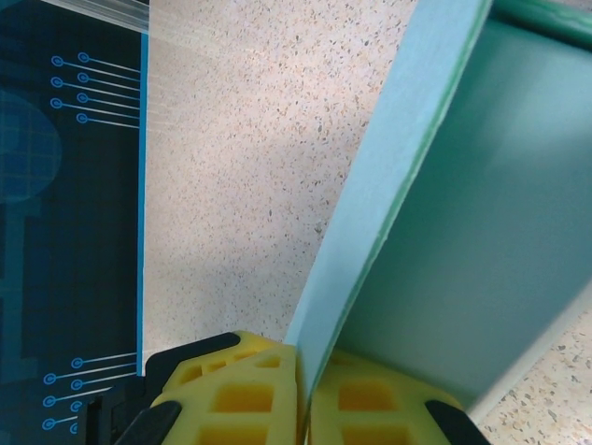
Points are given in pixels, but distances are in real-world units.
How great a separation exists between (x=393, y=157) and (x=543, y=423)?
5.95 inches

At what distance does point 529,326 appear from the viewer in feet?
0.249

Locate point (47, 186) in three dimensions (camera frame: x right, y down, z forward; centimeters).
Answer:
(-42.1, -6.1, 61.4)

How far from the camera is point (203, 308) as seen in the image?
41.8 cm

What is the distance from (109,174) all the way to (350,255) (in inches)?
27.87

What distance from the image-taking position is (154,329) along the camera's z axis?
0.563m

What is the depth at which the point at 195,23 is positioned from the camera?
46.6 cm

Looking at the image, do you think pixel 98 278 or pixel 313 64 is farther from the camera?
pixel 98 278

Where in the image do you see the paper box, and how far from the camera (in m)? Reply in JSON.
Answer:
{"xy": [436, 213], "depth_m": 0.073}

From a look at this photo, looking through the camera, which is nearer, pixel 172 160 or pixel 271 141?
pixel 271 141

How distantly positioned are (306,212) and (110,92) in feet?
1.933

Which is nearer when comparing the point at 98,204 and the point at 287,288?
the point at 287,288

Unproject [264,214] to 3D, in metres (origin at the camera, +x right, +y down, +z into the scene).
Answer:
(-0.027, -0.007, 0.320)

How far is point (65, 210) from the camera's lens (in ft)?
2.063

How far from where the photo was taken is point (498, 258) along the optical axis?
0.073 metres

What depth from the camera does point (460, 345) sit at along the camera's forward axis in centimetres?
8.0

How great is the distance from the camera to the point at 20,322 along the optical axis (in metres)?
0.580

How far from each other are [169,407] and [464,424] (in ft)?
0.158
